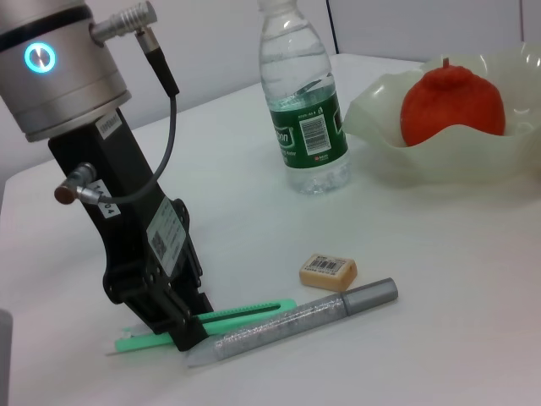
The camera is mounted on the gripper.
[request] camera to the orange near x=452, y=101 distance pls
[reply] 428 mm
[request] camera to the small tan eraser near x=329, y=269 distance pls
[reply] 330 mm
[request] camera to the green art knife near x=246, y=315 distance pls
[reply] 319 mm
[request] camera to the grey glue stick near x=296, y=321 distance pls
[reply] 299 mm
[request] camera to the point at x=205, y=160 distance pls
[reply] 614 mm
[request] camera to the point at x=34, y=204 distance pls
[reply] 632 mm
